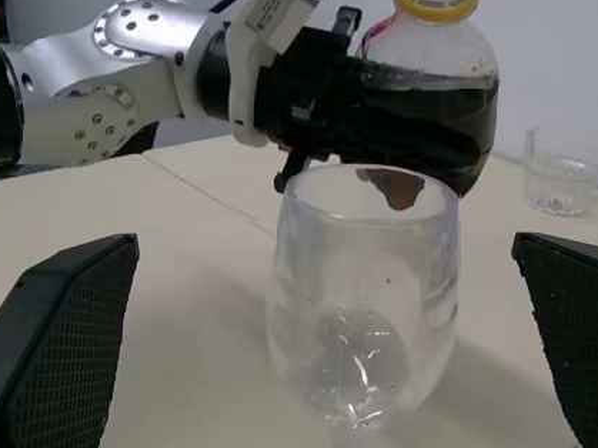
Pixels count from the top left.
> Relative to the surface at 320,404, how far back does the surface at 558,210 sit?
41.4 cm.
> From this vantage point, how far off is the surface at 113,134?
29.2 cm.
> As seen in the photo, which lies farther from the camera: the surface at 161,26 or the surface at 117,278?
The surface at 161,26.
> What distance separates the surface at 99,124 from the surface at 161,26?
6.1 cm.
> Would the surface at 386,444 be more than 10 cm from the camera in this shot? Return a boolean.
True
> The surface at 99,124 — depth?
28.2 cm.
